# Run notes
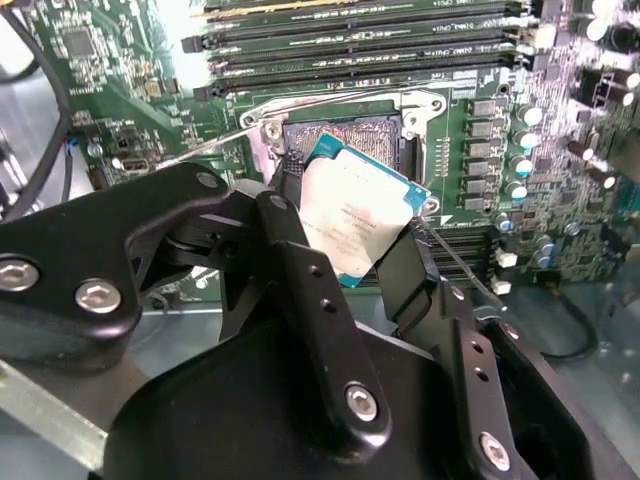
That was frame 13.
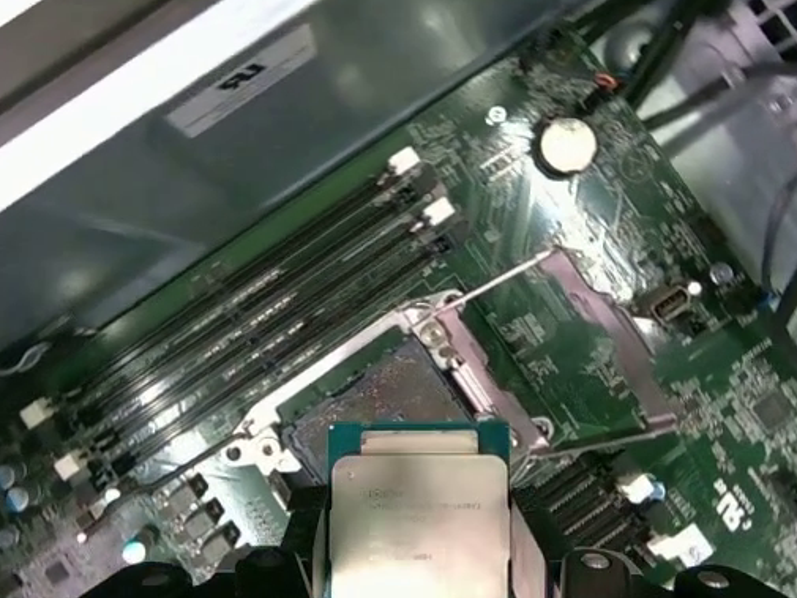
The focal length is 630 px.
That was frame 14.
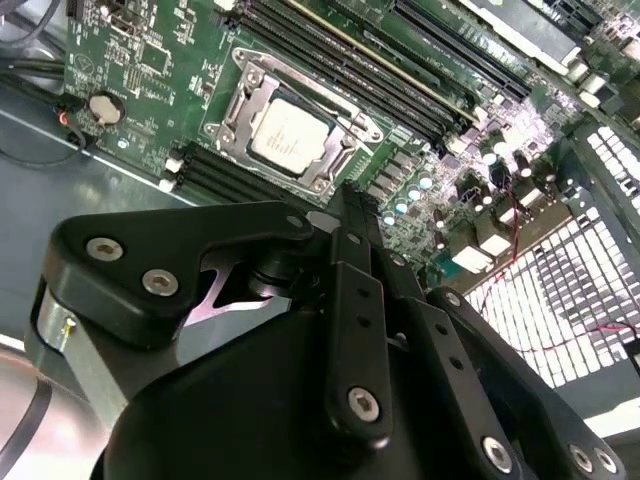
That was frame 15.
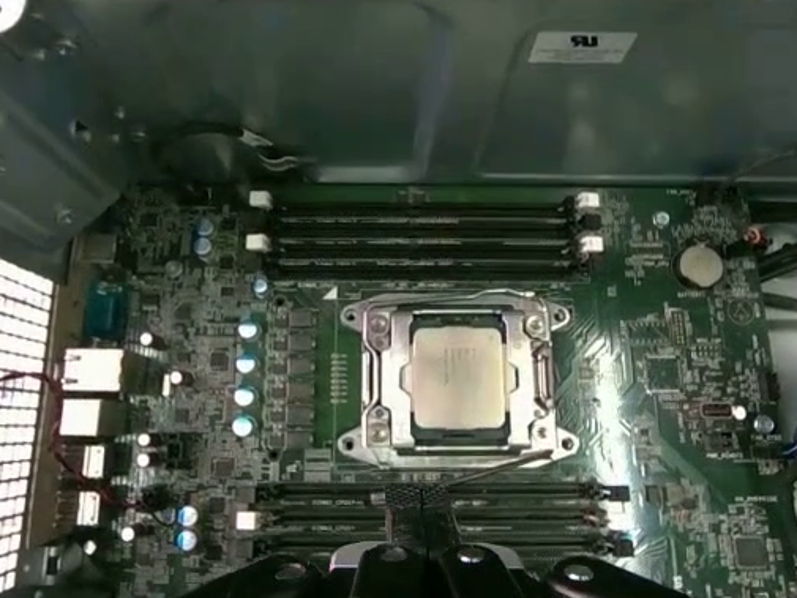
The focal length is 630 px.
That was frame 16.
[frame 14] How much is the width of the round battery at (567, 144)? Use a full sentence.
In reality, the round battery at (567, 144) is 2.2 centimeters wide.
